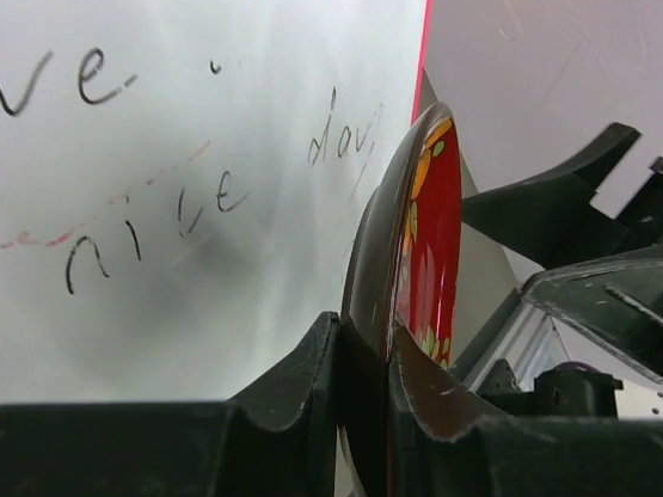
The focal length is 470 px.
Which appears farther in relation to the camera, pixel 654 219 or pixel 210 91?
pixel 654 219

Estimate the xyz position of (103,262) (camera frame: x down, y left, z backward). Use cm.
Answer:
(0.6, 9.0, -18.9)

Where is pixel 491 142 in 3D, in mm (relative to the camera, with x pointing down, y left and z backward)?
(-169, -256, -736)

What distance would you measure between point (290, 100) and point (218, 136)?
2.05 inches

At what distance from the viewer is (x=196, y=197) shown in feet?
0.71

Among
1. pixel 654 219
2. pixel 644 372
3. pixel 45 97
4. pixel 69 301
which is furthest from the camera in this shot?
pixel 654 219

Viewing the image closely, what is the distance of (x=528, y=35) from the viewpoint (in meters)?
0.66

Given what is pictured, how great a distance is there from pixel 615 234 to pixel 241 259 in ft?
0.70

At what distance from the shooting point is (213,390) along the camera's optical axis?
27.3 cm

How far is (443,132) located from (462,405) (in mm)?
117

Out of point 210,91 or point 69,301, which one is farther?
point 210,91

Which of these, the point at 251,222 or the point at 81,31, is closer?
the point at 81,31

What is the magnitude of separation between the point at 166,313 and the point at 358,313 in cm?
14.3

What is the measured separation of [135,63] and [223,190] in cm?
7.1

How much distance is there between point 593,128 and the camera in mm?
642

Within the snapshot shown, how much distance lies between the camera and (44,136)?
0.16 meters

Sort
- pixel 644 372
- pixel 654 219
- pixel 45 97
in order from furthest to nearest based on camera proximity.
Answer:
pixel 654 219 > pixel 644 372 > pixel 45 97

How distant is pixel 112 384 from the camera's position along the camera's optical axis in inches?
8.33

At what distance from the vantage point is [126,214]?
190mm

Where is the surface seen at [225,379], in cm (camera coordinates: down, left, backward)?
(7.8, 6.3, -28.0)

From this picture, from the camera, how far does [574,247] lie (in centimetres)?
28.0

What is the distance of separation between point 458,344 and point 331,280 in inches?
11.26

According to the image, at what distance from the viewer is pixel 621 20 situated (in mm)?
586
